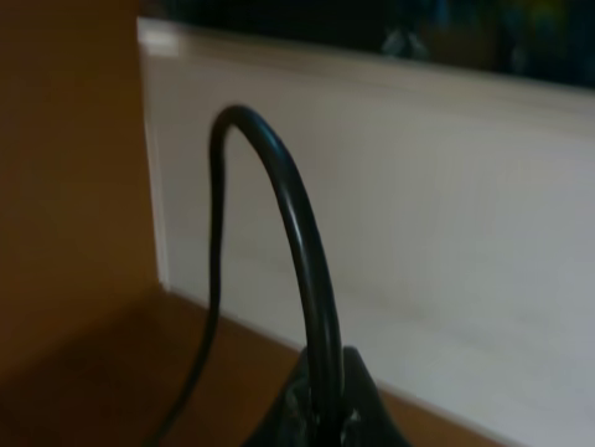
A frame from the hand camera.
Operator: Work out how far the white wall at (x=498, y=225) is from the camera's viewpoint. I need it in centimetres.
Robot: It's about 38.3cm away.
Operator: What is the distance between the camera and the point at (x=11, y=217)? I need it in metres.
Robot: Roughly 0.460m.
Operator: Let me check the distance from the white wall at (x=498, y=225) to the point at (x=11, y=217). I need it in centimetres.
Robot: Around 51.1cm.
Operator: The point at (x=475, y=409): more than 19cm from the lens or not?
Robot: Yes
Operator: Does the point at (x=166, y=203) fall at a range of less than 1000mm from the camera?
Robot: Yes
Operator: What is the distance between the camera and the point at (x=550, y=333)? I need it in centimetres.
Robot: I'd say 38.9cm.
